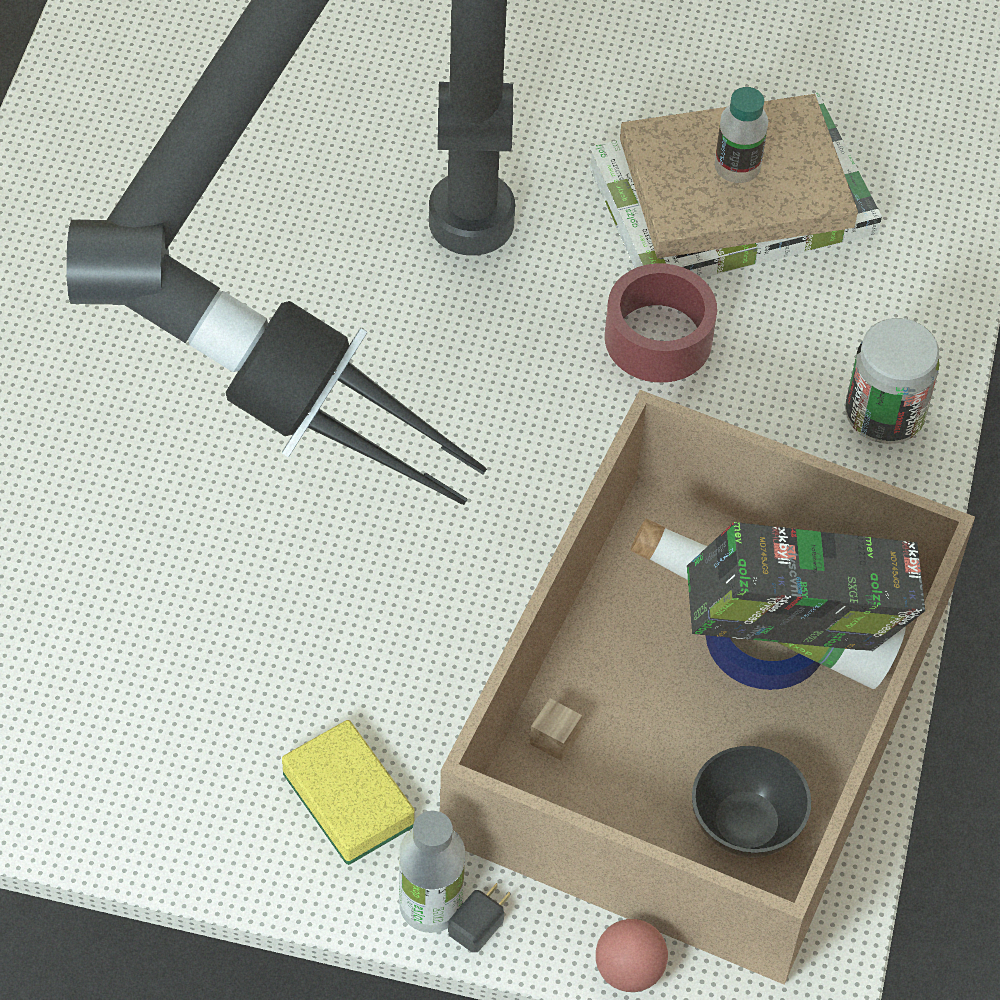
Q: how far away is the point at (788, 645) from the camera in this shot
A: approx. 2.37 metres
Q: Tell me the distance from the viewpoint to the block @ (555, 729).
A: approx. 2.35 metres
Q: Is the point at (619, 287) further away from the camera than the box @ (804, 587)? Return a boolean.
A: true
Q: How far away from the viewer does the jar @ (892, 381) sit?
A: approx. 2.48 metres
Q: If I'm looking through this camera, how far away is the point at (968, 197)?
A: approx. 2.72 metres
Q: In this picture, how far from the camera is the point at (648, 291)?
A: approx. 2.62 metres
